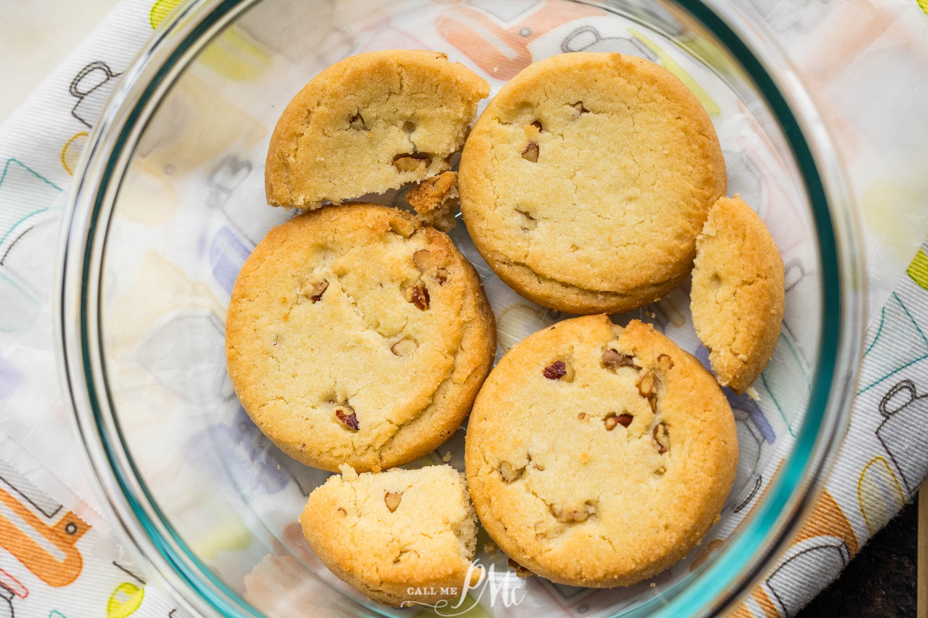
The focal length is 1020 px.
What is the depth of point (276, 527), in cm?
23.6
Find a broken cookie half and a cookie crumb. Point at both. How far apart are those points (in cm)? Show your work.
Broken cookie half: pixel (370, 127), depth ≈ 22.2 cm
Cookie crumb: pixel (436, 200), depth ≈ 22.4 cm
Gap in the image plane ≈ 2.1 cm
Depth gap = 22.4 - 22.2 = 0.2 cm
Straight-line distance = √(gap in the image plane² + depth gap²) = √(2.1² + 0.2²) = 2.1 cm
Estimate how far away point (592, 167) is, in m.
0.217
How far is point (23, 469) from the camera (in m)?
0.238
